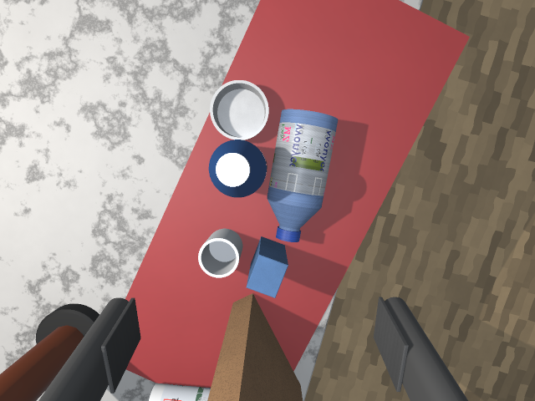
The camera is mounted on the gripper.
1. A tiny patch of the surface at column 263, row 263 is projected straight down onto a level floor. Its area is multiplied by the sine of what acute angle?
Approx. 90°.
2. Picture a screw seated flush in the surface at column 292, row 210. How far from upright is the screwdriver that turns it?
Approx. 35°.
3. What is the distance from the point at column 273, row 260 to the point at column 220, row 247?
Approx. 11.2 cm.
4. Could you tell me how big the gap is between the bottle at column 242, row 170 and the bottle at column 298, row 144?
Approx. 0.5 cm.
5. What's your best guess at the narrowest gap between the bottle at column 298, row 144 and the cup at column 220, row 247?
Approx. 4.7 cm.
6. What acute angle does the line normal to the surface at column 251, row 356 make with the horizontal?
Approx. 0°.
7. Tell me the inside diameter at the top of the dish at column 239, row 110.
Approx. 6.5 cm.
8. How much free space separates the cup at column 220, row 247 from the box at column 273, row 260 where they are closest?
Approx. 1.7 cm.
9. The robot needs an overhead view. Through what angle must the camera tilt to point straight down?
Approx. 6°.
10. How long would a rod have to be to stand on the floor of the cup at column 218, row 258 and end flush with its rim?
Approx. 5.3 cm.
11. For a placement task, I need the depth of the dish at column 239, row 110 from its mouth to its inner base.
Approx. 2.4 cm.
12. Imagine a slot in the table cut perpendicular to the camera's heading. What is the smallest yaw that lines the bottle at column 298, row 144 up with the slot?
Approx. 80°.
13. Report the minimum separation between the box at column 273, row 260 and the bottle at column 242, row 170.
Approx. 6.6 cm.
